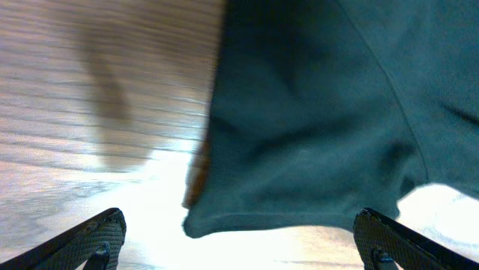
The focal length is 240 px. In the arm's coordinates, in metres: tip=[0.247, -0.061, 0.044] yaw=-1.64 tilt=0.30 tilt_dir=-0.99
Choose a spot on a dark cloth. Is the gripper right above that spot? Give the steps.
Dark cloth: at (345, 119)
Spot straight below the gripper: (217, 167)
Offset right in the image ≈ 0.083 m
Offset up in the image ≈ 0.027 m
Image right, in the arm's axes = (cos(yaw), sin(yaw)) = (cos(-1.64), sin(-1.64)) = (-0.069, -0.998)
Image up, in the arm's axes = (-sin(yaw), cos(yaw)) = (0.998, -0.069)
Move = offset right × image right + offset up × image up = 0.083 × (-0.069, -0.998) + 0.027 × (0.998, -0.069) = (0.021, -0.085) m
Target = tip + move = (0.247, -0.061) + (0.021, -0.085) = (0.268, -0.146) m
Length of the move = √(0.021² + (-0.085)²) = 0.088 m
Lined up (within 0.02 m)? 0.088 ≥ 0.02, so no
